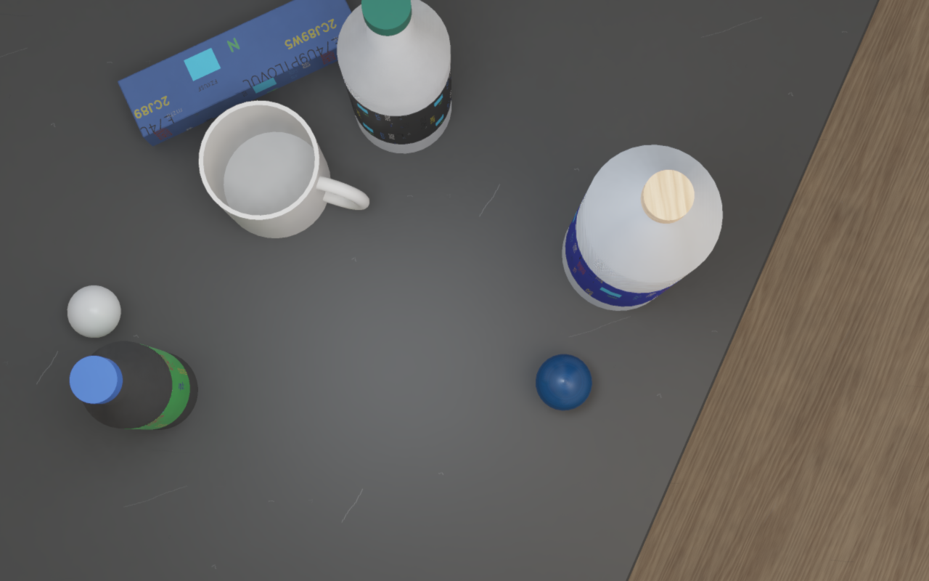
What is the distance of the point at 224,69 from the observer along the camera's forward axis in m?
1.264

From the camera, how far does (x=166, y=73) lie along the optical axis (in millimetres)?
1264

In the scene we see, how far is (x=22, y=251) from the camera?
4.239 ft

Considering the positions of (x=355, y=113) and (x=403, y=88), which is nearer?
(x=403, y=88)

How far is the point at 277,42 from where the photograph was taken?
4.154 ft

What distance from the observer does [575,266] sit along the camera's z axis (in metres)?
1.205

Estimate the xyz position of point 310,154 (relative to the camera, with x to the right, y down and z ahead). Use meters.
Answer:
(-0.120, -0.106, 1.296)

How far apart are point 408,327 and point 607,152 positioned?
0.678 ft

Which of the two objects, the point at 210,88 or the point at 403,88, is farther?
the point at 210,88

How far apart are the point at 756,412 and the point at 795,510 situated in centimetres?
13.6

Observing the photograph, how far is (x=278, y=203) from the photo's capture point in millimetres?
1292

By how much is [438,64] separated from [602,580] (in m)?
0.424

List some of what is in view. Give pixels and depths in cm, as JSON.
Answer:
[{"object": "mug", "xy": [270, 171], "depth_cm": 129.4}, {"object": "bottle", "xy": [135, 386], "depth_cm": 110.7}]

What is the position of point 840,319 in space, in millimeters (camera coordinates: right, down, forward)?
(494, 39, 2198)

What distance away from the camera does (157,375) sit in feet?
3.727

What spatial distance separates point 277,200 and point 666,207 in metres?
0.407

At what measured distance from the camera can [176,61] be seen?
1.265 m
